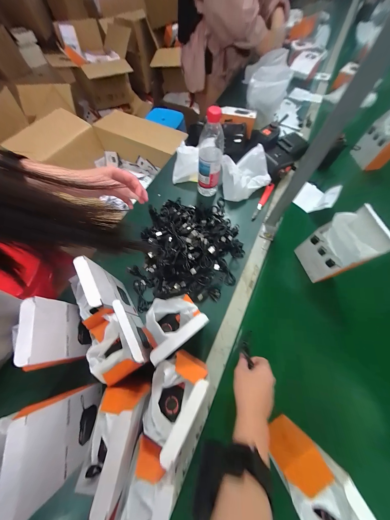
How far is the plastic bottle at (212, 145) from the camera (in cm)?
49.0
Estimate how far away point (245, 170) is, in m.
0.51
